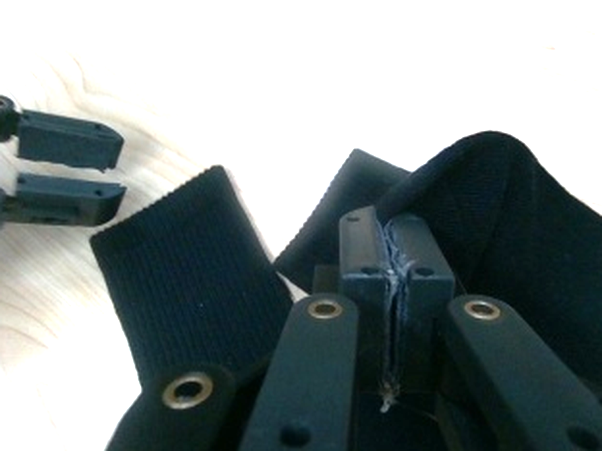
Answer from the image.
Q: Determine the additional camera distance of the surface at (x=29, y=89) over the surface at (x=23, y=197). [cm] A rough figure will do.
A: Looks like 10 centimetres.
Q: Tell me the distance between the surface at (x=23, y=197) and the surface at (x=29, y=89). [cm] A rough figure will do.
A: Somewhere around 14 centimetres.
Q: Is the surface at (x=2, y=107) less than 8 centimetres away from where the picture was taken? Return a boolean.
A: False
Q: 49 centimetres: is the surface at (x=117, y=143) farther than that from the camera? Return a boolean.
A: False
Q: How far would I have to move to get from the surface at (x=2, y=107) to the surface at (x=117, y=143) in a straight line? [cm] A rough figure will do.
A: I'd say 4 centimetres.
